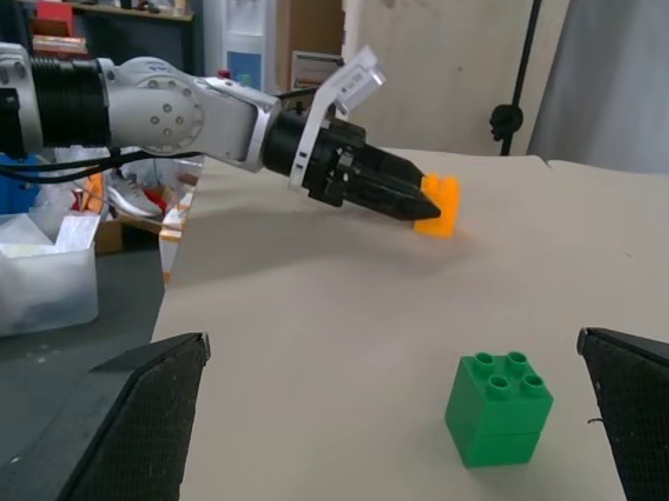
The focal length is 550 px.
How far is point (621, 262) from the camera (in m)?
0.45
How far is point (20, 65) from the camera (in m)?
0.33
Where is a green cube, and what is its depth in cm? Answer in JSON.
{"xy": [498, 407], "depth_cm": 22.2}
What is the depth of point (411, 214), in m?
0.43
